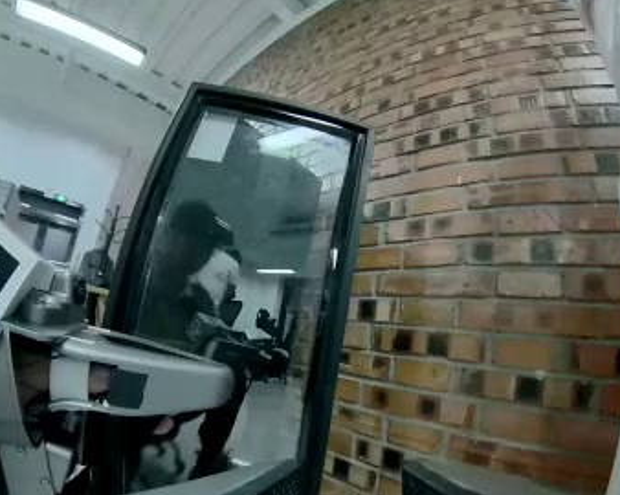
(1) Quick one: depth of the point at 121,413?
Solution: 11.5cm
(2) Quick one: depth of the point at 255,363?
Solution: 41.2cm
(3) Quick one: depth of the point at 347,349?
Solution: 57.5cm
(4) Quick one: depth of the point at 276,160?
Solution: 53.6cm
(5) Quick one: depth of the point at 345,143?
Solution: 56.1cm
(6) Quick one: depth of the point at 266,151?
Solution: 54.0cm
